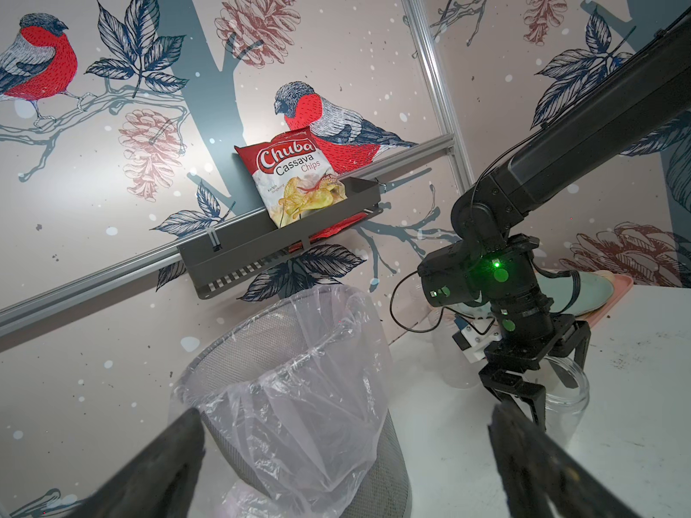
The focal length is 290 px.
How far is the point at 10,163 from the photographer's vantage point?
1.555ft

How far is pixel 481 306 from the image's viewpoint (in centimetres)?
37.1

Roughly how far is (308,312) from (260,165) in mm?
323

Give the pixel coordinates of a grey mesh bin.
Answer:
(243, 341)

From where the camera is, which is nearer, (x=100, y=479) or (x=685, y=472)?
(x=685, y=472)

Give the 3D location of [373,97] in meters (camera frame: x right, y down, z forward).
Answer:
(0.078, -0.421, 0.801)

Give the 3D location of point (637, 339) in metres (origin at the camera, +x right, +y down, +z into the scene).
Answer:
(0.485, 0.124, 0.491)

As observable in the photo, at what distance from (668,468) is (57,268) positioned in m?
0.90

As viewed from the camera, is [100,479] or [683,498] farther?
[100,479]

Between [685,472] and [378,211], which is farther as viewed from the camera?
[378,211]

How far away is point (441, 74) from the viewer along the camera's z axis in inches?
33.43

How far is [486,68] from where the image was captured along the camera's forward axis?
748 mm

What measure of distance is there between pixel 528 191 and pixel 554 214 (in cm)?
60.2

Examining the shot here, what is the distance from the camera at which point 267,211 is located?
0.60m

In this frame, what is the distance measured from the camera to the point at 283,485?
21.6 cm

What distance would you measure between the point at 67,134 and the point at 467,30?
3.007 feet

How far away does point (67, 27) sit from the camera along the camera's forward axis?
0.51 metres

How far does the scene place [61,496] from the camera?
0.51m
